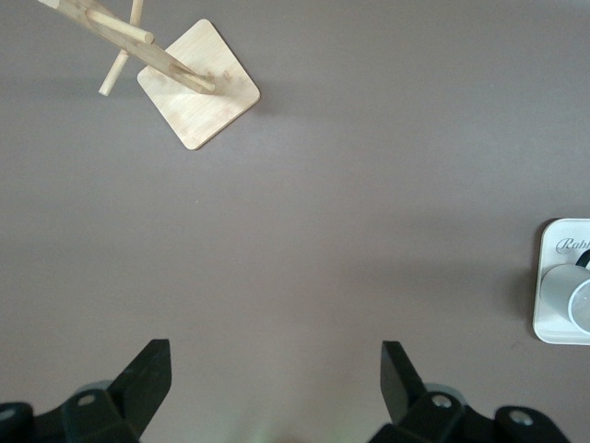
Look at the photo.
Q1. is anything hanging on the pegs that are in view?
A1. no, the pegs in view are empty.

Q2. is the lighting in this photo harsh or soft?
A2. the lighting is fairly soft, with gentle, blurry shadows on the surface.

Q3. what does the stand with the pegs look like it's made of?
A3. it looks like it's made of light-coloured wood.

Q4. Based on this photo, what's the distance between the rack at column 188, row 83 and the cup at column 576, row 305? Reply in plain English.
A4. distance from the rack at column 188, row 83 to the cup at column 576, row 305 is roughly 69.4 centimeters

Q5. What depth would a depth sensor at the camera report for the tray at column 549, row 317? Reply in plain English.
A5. The distance from the camera to the tray at column 549, row 317 comes out to 61.1 centimeters.

